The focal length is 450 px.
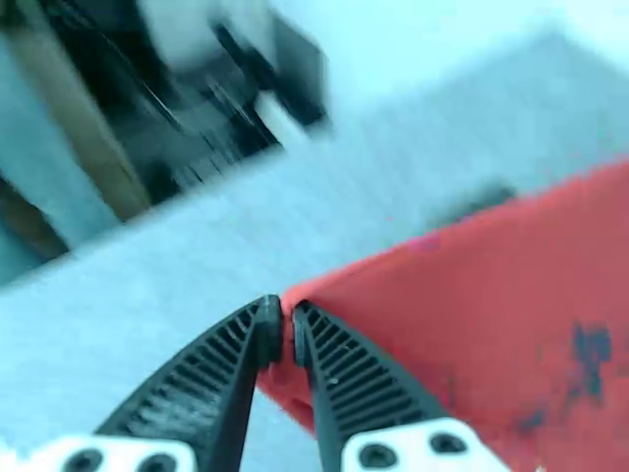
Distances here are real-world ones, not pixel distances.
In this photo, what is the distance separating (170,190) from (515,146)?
1028 millimetres

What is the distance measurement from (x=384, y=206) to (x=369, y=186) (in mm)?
36

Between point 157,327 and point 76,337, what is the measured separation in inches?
3.08

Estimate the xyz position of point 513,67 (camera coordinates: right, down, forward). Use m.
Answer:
(0.306, -0.241, 0.659)

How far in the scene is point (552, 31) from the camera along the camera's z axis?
66.5 cm

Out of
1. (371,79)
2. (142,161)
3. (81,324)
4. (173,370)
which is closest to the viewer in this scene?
(173,370)

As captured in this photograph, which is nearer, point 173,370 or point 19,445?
point 173,370

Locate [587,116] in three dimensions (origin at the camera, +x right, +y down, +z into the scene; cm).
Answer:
(36.8, -15.0, 58.4)

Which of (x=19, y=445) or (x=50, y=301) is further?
(x=50, y=301)

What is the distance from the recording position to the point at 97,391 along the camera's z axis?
39.8cm

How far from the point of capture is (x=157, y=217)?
52.0 cm

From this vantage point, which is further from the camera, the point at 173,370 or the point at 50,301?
the point at 50,301

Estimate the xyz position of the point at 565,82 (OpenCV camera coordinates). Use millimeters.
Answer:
(366, -210, 629)

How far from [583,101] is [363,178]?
327 millimetres

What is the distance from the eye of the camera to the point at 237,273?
18.34 inches

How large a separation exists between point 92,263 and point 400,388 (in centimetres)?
46.3

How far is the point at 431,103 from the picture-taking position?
61.9 cm

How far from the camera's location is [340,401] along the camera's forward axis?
0.093 meters

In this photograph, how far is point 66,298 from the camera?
1.506 feet

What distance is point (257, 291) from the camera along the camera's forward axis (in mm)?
452

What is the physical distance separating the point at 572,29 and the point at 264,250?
1.786ft

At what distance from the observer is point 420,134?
0.583m

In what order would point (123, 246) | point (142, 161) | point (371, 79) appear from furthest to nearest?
point (142, 161) > point (371, 79) > point (123, 246)
